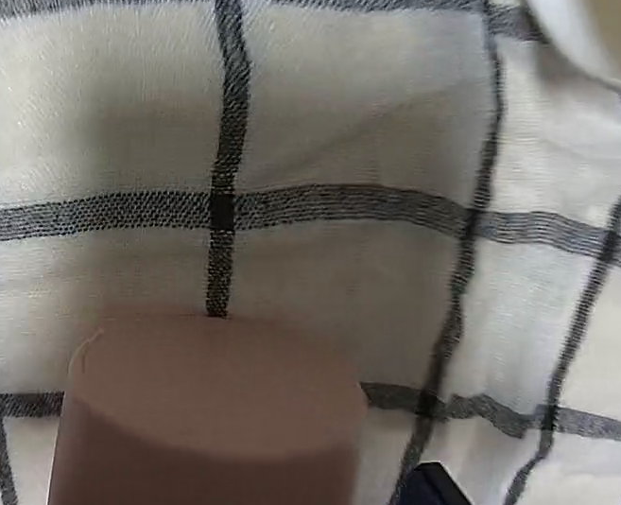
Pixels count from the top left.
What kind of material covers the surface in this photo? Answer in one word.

Fabric

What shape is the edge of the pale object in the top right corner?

Its visible edge is curved.

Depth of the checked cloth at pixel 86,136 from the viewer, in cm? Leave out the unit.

10.9

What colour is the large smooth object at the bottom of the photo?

Pinkish brown

